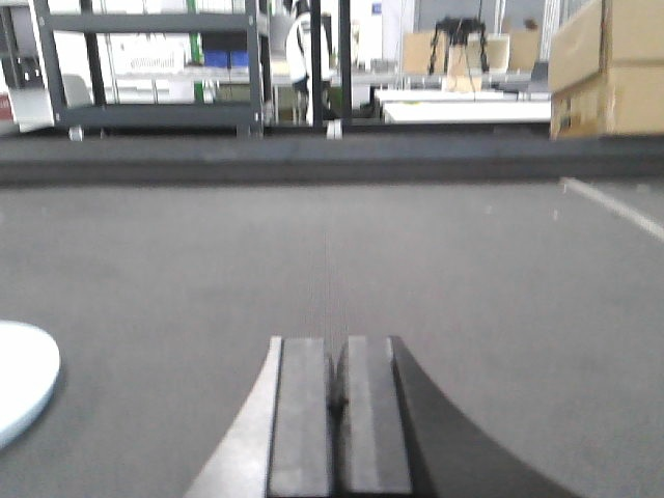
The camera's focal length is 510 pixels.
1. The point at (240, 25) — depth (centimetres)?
Around 162.4 centimetres.
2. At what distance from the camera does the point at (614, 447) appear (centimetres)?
Around 34.2 centimetres.
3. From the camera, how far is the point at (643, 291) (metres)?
Around 0.554 metres.
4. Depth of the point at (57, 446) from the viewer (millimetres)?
Around 351 millimetres.
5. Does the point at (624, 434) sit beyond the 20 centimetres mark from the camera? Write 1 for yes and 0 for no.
1
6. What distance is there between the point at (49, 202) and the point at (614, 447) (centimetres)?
Around 88.2 centimetres.
